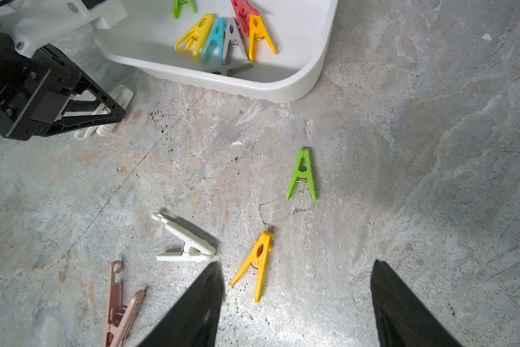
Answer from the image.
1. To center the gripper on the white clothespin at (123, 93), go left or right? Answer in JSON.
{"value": "left"}
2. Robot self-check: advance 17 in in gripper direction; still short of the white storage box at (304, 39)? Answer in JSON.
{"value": false}
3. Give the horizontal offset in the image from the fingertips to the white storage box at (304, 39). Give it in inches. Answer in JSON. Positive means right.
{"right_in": 0.4}
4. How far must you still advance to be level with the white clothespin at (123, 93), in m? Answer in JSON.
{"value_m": 0.220}
